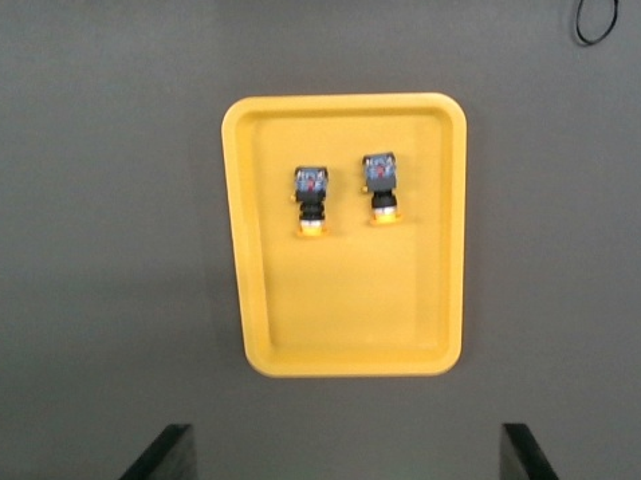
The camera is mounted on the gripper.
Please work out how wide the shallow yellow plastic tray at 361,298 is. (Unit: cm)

Roughly 26.5 centimetres.

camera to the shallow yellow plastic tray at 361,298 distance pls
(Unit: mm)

About 648 millimetres from the camera.

